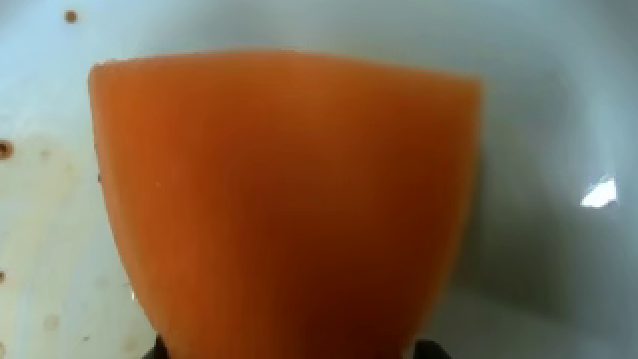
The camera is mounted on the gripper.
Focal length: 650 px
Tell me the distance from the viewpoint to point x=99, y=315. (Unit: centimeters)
Maybe 11.4 cm.

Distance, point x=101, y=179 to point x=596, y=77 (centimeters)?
~9.5 cm

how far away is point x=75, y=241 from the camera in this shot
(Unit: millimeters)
Point x=75, y=241 sits about 110 mm away.

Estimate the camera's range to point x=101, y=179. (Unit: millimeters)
Roughly 102 mm from the viewpoint.

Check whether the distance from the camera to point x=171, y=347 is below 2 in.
nope

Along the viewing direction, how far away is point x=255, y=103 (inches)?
Around 3.8 in.

